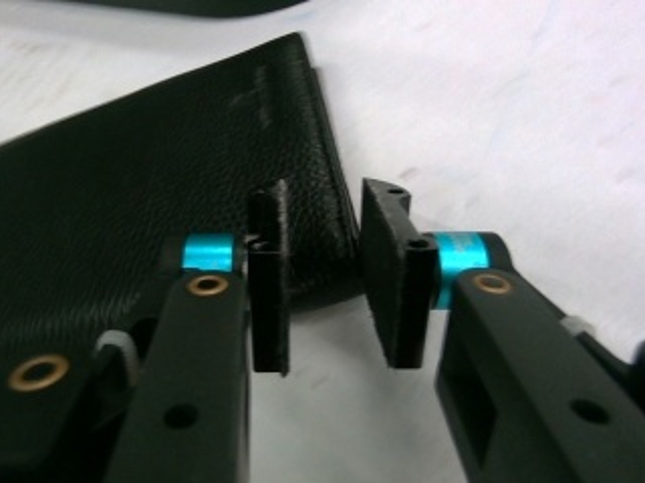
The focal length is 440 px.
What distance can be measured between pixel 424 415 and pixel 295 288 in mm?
42

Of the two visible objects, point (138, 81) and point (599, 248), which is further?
point (138, 81)

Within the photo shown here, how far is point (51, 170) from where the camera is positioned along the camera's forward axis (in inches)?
6.07

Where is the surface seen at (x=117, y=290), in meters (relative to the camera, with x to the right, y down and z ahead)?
(-0.056, 0.014, 0.117)

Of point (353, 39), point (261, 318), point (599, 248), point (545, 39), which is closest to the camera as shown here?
point (261, 318)

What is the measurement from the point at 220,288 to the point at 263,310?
1.6 cm

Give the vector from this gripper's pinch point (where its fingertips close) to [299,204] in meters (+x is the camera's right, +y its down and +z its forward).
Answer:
(-0.006, -0.016, 0.001)

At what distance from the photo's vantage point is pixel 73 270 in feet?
0.41

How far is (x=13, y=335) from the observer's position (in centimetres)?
11.8

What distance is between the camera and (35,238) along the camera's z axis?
0.449 feet

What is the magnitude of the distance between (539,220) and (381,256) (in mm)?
53

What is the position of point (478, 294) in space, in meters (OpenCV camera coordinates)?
(0.025, 0.009, 0.073)

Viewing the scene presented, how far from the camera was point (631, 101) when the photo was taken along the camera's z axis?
0.419 ft

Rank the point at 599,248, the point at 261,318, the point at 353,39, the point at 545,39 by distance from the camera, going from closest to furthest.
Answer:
1. the point at 261,318
2. the point at 599,248
3. the point at 545,39
4. the point at 353,39

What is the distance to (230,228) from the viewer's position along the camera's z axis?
0.12m

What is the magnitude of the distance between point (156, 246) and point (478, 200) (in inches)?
3.59

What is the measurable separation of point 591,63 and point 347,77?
0.07 metres

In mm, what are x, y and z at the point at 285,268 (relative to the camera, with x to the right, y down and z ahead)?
(-7, 5, 85)

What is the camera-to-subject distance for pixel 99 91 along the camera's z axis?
19.1 centimetres

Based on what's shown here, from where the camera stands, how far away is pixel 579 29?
14.3 centimetres

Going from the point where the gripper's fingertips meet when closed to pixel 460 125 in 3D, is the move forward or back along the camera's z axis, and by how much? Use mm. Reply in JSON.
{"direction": "forward", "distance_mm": 25}

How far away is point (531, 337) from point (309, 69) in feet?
0.38

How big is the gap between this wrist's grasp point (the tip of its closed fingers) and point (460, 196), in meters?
0.04

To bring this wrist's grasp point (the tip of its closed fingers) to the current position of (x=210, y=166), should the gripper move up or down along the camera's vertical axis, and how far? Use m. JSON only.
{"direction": "up", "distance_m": 0.029}

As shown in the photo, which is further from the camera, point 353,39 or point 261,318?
point 353,39

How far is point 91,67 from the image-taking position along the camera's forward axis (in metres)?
0.20
